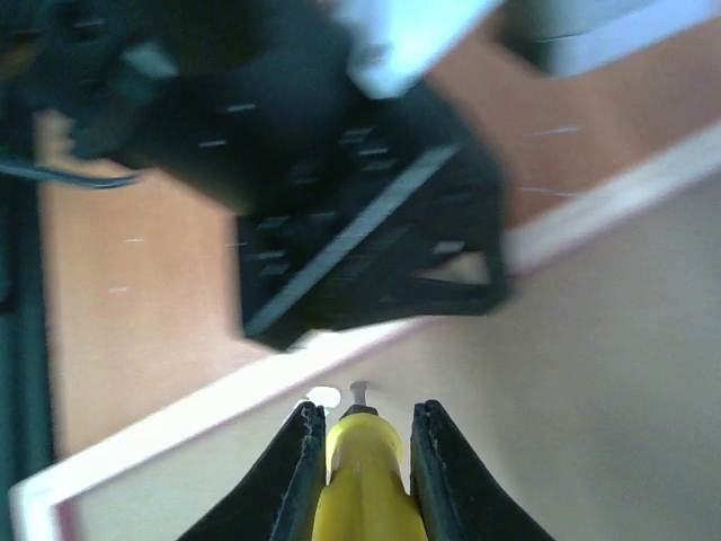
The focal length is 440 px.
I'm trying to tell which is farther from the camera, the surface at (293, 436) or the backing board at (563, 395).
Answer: My answer is the backing board at (563, 395).
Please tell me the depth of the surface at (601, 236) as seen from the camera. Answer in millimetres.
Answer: 181 millimetres or so.
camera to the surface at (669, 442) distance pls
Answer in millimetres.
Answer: Looks like 157 millimetres.
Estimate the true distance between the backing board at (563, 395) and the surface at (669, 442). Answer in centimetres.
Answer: 3.8 centimetres
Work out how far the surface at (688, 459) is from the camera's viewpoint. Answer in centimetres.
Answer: Roughly 15.4 centimetres.
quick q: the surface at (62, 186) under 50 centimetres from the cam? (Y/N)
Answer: Y
